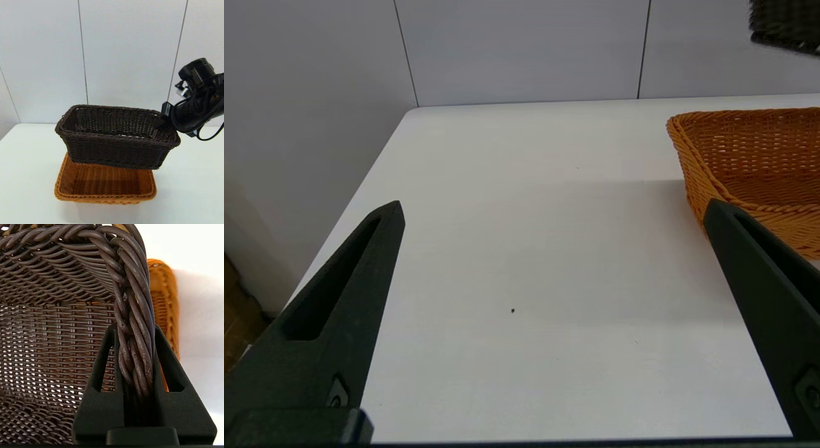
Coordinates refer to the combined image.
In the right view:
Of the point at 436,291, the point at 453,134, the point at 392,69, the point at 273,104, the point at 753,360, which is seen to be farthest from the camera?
the point at 273,104

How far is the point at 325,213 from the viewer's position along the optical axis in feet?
2.970

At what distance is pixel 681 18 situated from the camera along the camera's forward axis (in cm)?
62.6

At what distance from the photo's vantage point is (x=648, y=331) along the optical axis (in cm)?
33.8

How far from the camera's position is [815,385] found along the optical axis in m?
0.073

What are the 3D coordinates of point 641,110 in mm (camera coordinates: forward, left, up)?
(676, -203, 192)

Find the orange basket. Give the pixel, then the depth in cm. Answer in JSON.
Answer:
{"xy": [804, 174], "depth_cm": 47.9}

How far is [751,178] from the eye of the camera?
18.93 inches

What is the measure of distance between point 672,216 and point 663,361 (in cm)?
19.3

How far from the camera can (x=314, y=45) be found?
0.671 metres

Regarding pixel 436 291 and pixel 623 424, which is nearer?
pixel 623 424

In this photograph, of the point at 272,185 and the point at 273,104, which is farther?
the point at 272,185

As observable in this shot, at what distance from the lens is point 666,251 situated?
1.353 ft

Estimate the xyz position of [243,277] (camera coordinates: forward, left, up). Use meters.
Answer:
(1.080, 0.747, -0.143)

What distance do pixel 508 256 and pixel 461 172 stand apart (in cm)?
17.9

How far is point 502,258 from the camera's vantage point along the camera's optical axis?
0.416 meters

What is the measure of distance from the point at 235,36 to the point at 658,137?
70.6 centimetres

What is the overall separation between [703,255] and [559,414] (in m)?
0.226
